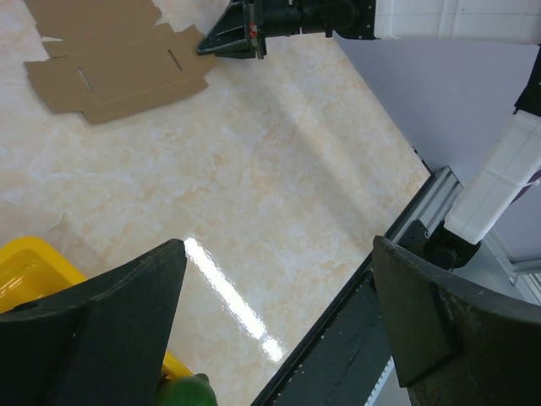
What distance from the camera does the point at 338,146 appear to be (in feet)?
2.046

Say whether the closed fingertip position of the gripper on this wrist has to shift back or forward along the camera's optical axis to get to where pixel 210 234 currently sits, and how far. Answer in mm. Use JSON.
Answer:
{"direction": "forward", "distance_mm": 295}

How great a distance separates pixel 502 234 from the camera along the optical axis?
0.776m

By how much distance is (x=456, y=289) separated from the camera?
0.086 meters

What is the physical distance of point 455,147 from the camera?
0.756 meters

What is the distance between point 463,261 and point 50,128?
22.92 inches

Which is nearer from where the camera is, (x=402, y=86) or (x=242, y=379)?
(x=242, y=379)

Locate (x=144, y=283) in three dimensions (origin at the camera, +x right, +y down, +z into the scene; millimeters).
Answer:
(-41, 25, 104)

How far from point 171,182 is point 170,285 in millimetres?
331

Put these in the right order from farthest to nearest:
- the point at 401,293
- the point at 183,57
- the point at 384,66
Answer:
1. the point at 384,66
2. the point at 183,57
3. the point at 401,293

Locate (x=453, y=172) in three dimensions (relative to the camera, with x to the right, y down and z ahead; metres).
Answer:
(0.432, -0.076, 0.793)

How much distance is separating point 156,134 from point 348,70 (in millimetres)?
459

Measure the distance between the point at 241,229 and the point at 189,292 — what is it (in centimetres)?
11.1

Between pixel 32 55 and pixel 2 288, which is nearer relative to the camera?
pixel 2 288

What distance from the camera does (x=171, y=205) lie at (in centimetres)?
43.0

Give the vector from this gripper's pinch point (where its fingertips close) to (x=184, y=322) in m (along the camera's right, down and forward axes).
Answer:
(-0.109, 0.124, 0.245)

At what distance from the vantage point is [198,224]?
44.0 centimetres

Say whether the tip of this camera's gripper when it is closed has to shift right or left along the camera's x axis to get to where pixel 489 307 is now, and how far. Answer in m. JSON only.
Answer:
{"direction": "right", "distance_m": 0.046}

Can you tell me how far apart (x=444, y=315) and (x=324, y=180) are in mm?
502

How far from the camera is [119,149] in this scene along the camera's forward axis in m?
0.418

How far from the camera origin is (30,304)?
3.01 inches

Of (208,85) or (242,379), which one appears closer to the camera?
(242,379)

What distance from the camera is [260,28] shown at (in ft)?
1.497

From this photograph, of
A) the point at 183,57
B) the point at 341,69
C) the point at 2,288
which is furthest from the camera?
the point at 341,69

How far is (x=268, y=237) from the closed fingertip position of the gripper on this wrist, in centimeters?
34.0

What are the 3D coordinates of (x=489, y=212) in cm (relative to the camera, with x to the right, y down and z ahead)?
(28.3, 1.2, 43.1)

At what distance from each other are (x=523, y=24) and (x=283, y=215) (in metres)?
0.356
